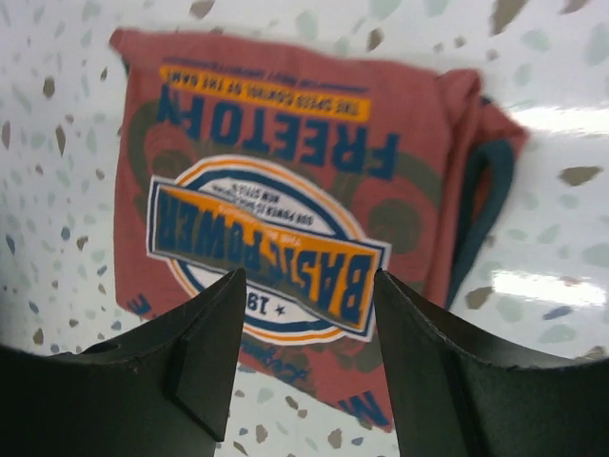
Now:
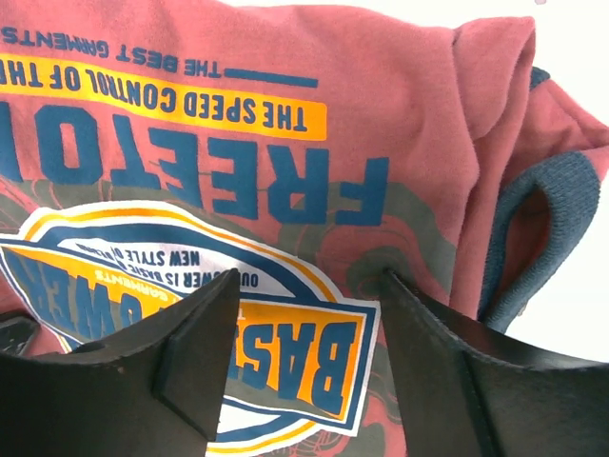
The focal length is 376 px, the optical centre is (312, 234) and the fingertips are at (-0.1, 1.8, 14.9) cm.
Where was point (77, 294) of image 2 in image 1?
[202, 223]
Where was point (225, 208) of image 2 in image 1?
[308, 158]
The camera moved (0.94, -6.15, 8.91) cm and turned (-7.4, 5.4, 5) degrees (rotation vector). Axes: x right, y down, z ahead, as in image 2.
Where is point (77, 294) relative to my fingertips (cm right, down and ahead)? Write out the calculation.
Same point in image 1: (202, 223)
Lens distortion: small
Without the rotation = (202, 223) rotated by (7.4, -5.4, -5) degrees = (158, 184)
Shift in y = 184 - 294 = -110 px
Pixels from centre = 184 - 234 = -50 px
Depth = (focal length * move down - pixels from centre * move ahead) / shift = (376 * (-6.15) - (-50) * 8.91) / (-110) = (-2312.4 - (-445.5)) / (-110) = -1866.9 / (-110) = 17.0 cm
Right of the camera = (x - centre x) * depth / focal length = (77 - 312) * 17.0 / 376 = -10.6 cm
Down from the camera = (y - centre y) * depth / focal length = (294 - 234) * 17.0 / 376 = 2.7 cm
Offset = (right, down, depth) - fingertips = (-10.6, 2.7, 17.0) - (-0.1, 1.8, 14.9) = (-10.5, 0.9, 2.1) cm
Between the fingers? no
